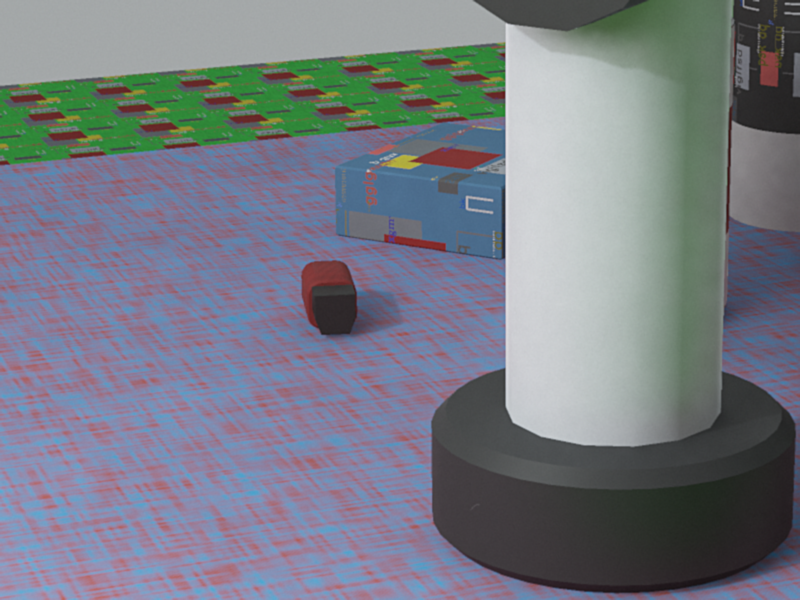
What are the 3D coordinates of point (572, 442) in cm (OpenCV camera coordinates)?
(4.6, 3.8, 65.7)

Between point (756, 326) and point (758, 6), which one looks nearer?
point (756, 326)

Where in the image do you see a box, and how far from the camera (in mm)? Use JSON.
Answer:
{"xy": [429, 192], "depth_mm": 957}

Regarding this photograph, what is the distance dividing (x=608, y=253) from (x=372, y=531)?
0.367 ft

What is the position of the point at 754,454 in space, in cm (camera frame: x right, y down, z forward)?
(9.4, 4.1, 65.1)

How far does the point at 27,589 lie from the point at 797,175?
0.43 metres

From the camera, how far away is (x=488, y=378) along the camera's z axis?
0.71 meters

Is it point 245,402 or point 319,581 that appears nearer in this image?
point 319,581

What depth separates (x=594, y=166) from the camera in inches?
24.89

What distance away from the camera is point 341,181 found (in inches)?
38.46

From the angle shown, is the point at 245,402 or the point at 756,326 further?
the point at 756,326

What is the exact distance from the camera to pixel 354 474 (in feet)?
2.40

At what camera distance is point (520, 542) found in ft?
2.13

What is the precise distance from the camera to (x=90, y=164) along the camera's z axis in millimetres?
1105

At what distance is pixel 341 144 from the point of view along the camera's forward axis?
1135 mm

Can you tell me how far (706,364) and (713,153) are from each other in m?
0.06

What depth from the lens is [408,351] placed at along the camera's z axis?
84.4cm

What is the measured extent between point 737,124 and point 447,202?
127 mm
